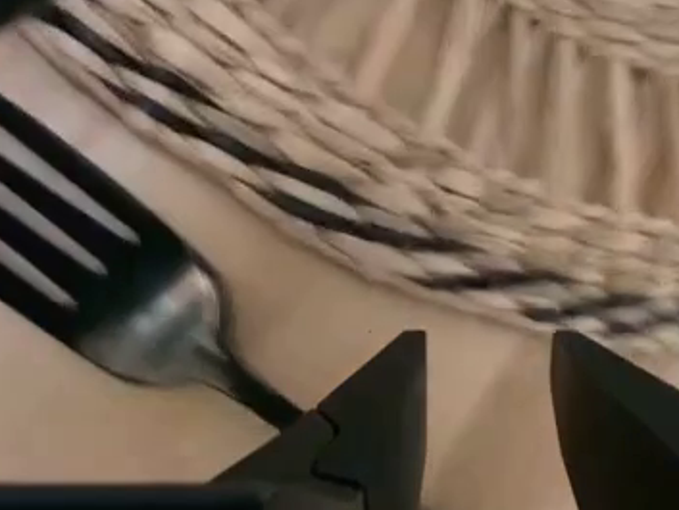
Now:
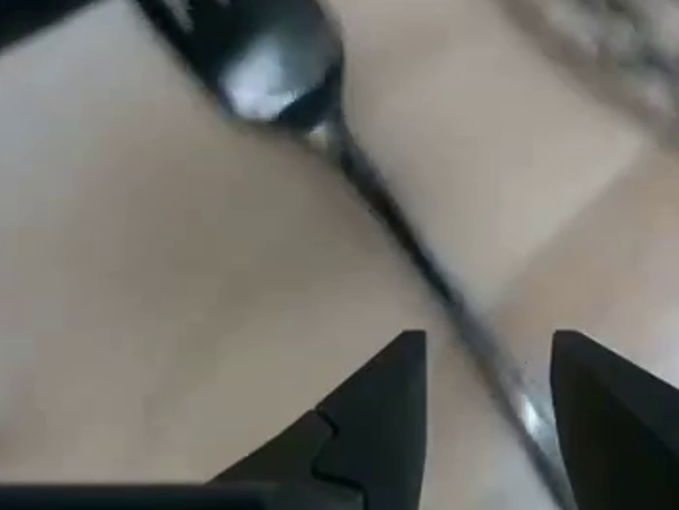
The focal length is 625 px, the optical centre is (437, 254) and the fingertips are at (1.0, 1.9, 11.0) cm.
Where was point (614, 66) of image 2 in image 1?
[454, 285]
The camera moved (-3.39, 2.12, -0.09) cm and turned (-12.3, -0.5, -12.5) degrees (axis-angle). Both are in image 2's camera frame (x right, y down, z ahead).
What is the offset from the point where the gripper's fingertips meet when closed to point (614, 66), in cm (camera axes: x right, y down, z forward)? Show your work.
Match in image 1: (454, 285)
Lens distortion: small
With the camera's turn undone = (454, 285) rotated by (12.3, 0.5, 12.5) degrees = (467, 155)
Disparity in x = 467 − 614 = -147 px
Pixels from centre = 467 − 437 = 30 px
Depth = (focal length × move right − pixels from centre × move ahead) / disparity = (625 × (-3.39) − 30 × (-0.09)) / (-147) = (-2118.75 − (-2.7)) / (-147) = -2116.05 / (-147) = 14.4 cm
Right of the camera = (x − centre x) × depth / focal length = (614 − 437) × 14.4 / 625 = 4.1 cm
Down from the camera = (y − centre y) × depth / focal length = (66 − 254) × 14.4 / 625 = -4.3 cm
Offset = (right, down, depth) − fingertips = (4.1, -4.3, 14.4) − (1.0, 1.9, 11.0) = (3.1, -6.2, 3.4) cm
Between the fingers? no
